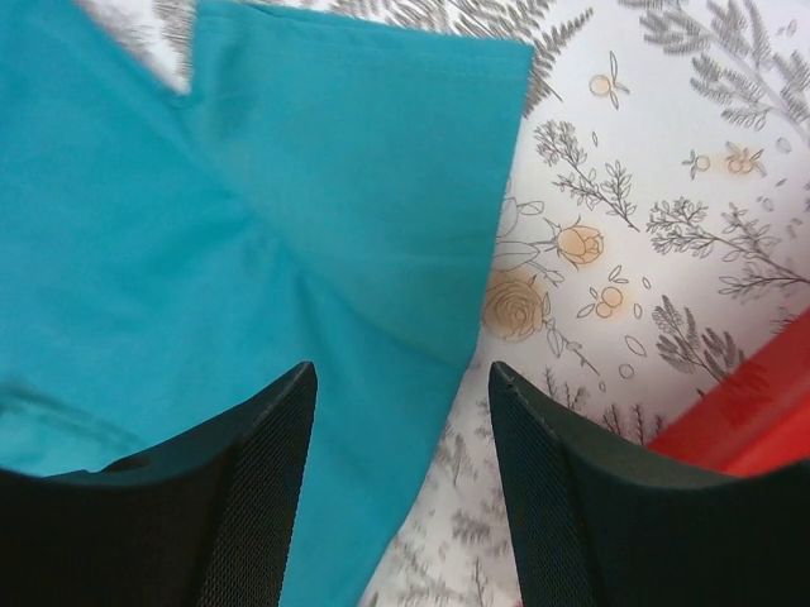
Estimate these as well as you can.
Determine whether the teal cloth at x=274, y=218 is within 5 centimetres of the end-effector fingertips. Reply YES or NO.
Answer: NO.
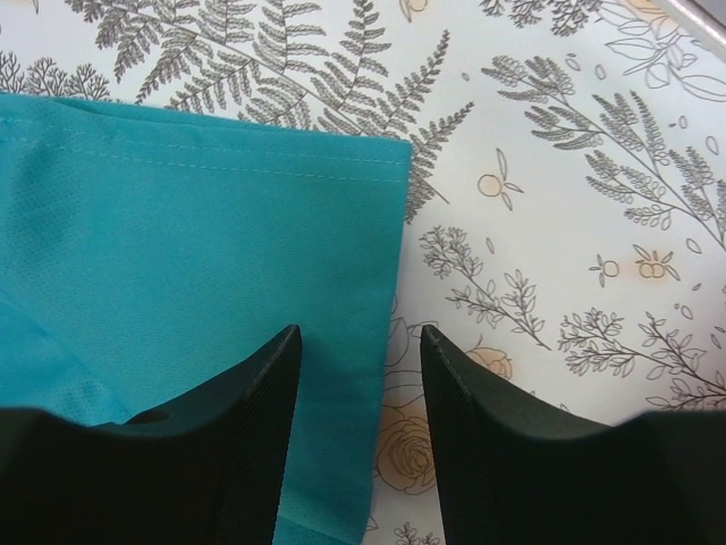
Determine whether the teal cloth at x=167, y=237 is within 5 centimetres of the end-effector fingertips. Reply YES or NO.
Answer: NO.
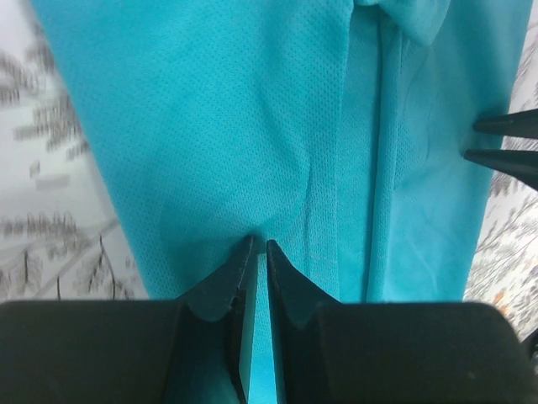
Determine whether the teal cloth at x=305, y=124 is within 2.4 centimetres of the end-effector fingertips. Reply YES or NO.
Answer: NO.
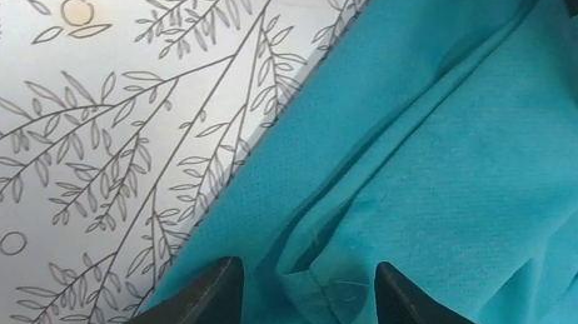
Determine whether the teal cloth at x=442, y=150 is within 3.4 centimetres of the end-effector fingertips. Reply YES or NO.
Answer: NO.
